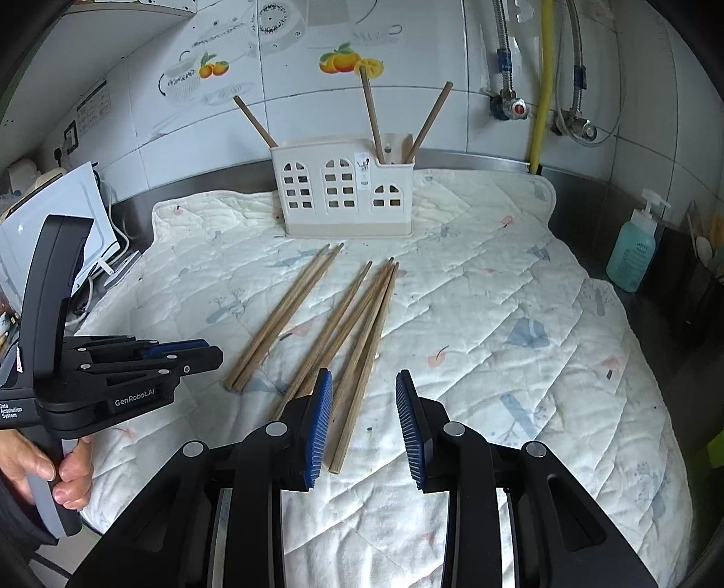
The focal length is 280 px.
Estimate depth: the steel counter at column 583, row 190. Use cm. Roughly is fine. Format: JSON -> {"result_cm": 36}
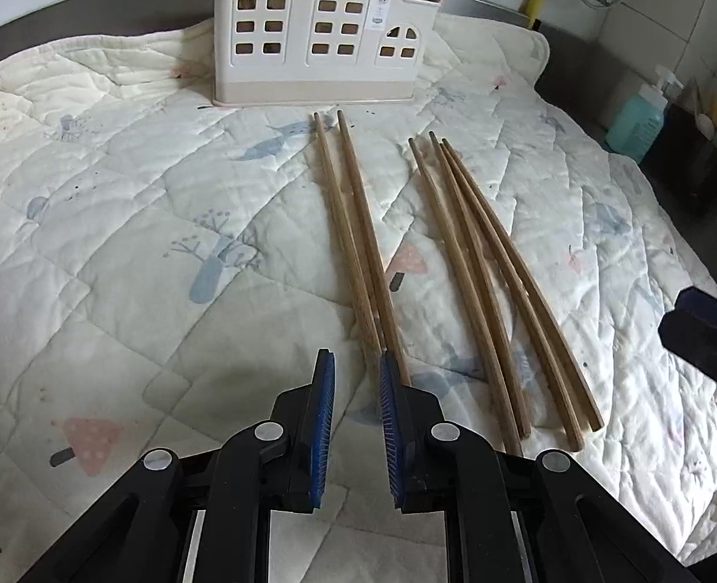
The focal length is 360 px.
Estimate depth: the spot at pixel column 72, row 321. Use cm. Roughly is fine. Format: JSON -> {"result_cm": 14}
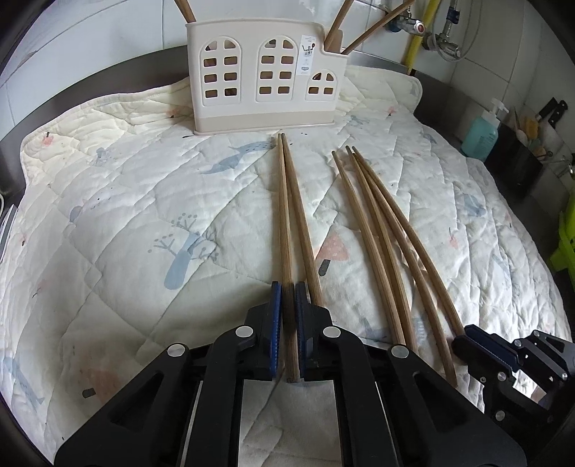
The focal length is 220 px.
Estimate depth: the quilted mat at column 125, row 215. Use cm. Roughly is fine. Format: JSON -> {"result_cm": 15}
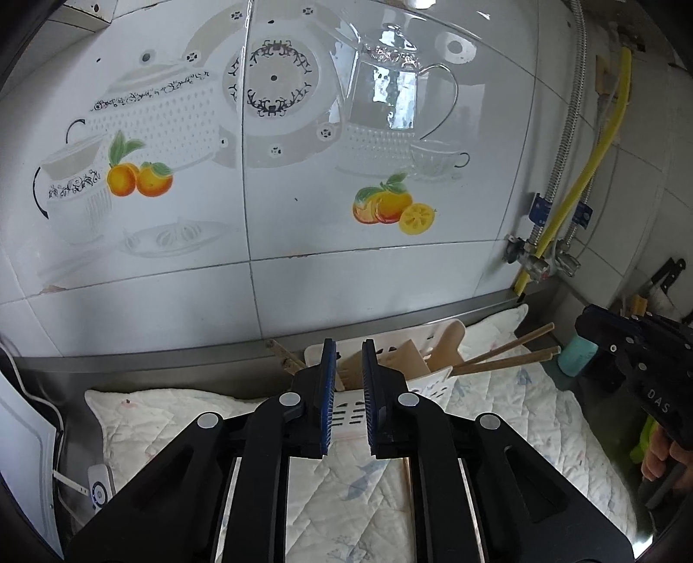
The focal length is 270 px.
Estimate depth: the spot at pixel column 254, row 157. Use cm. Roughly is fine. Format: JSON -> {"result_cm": 19}
